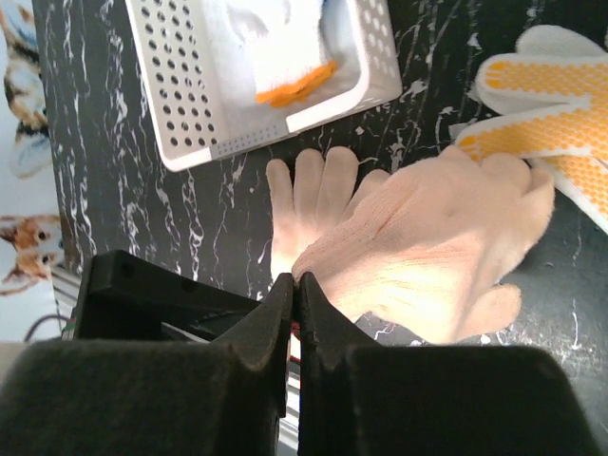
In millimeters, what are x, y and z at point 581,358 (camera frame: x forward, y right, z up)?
(250, 188, -86)

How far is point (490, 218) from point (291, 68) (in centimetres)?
21.3

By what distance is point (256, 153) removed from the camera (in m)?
0.382

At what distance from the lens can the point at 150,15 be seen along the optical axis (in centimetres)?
33.5

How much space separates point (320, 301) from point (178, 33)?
352 millimetres

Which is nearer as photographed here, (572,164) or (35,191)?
(572,164)

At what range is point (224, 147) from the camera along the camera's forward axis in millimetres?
288

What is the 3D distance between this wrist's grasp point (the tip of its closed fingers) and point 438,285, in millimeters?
67

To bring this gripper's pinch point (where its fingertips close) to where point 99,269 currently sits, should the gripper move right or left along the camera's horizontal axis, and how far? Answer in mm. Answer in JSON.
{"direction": "left", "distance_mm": 91}

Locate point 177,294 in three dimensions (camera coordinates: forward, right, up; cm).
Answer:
(18.4, -6.3, -3.1)

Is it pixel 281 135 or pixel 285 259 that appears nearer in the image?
pixel 281 135

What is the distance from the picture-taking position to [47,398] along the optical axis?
30mm

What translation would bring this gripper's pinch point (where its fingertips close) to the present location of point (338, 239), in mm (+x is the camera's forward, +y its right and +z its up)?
(2, 16, 16)

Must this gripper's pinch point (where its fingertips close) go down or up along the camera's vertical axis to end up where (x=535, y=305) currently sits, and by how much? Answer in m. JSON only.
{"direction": "down", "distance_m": 0.032}

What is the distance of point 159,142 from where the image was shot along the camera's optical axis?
33.1 cm

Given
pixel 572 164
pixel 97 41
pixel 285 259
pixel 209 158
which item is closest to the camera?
pixel 572 164

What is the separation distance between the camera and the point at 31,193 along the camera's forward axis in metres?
0.688

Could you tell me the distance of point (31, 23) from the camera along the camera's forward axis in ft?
2.135

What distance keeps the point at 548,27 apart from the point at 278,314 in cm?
24.9

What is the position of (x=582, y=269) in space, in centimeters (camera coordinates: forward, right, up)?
(24.1, 18.2, -2.4)

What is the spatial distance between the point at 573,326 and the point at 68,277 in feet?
2.523

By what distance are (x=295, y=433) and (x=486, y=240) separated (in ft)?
0.409

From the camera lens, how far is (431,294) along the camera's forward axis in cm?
17.1

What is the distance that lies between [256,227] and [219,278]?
9.3 cm

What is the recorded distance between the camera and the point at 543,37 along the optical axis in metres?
0.224

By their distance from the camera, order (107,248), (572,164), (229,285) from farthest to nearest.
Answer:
(107,248)
(229,285)
(572,164)

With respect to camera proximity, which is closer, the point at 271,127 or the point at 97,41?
the point at 271,127
